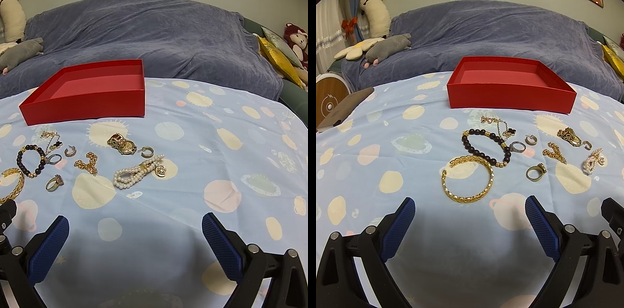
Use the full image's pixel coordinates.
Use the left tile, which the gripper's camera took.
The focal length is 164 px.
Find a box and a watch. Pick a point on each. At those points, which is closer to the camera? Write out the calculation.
Box: at (85, 106), depth ≈ 25.3 cm
Watch: at (125, 146), depth ≈ 22.1 cm
Compare the depths: 22.1 < 25.3
Closer to the camera: watch
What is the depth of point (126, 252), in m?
0.135
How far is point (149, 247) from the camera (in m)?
0.137
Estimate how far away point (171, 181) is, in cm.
18.7
